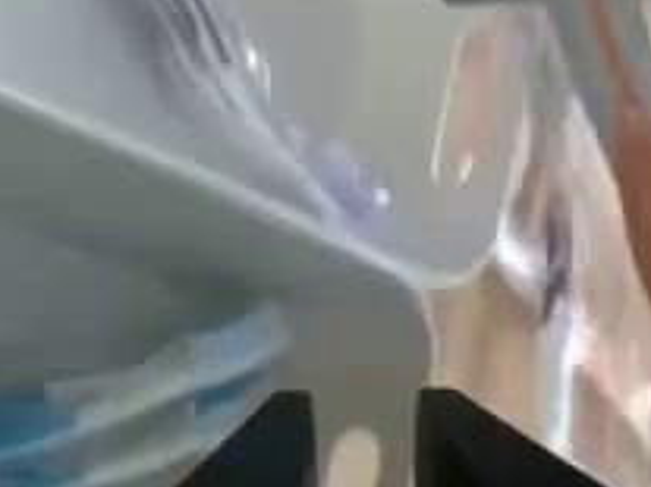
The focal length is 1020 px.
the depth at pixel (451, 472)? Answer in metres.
Looks like 0.095 m.

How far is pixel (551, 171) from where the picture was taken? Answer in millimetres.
About 436 mm from the camera.

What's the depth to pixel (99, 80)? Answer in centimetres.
Pixel (99, 80) sits about 30.0 cm away.

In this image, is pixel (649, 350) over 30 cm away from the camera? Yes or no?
Yes

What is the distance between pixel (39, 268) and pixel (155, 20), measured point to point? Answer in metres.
approx 0.078 m

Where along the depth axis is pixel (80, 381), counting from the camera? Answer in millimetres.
283 mm, roughly.

